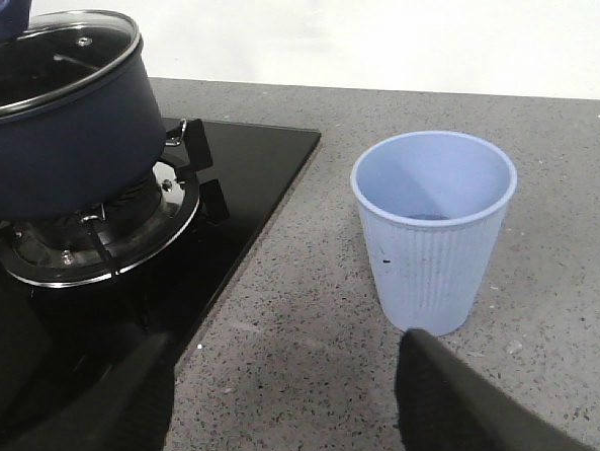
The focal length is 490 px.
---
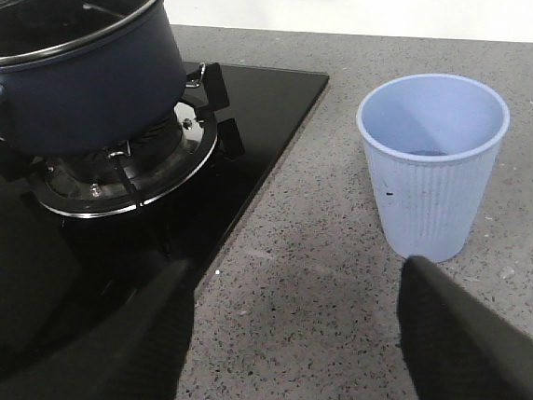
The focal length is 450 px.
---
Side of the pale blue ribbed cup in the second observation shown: right.
